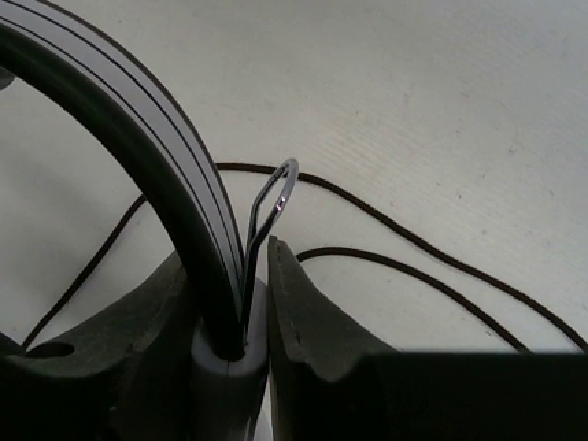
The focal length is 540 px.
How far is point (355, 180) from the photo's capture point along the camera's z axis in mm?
312

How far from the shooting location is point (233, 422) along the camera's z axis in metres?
0.121

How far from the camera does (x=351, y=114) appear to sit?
0.310 m

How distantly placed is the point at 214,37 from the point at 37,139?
126 millimetres

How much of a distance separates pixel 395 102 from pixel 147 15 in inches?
6.17

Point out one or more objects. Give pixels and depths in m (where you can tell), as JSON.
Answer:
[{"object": "headband", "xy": [117, 111], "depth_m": 0.097}, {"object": "thin black cord", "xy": [422, 245]}]

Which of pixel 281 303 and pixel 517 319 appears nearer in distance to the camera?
pixel 281 303

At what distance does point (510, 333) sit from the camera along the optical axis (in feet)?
1.022

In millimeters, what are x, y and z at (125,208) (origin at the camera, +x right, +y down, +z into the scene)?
(-102, -7, 317)

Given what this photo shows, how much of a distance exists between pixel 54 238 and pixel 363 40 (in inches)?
8.68

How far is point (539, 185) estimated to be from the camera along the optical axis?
0.308m

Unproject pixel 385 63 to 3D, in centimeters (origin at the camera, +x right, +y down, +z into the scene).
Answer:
(5.3, -9.0, 30.8)

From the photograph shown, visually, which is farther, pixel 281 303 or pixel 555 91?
pixel 555 91

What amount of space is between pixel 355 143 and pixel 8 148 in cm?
21.2

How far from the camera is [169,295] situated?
0.322ft

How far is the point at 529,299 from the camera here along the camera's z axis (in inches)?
12.21

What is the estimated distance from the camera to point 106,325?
0.082 metres
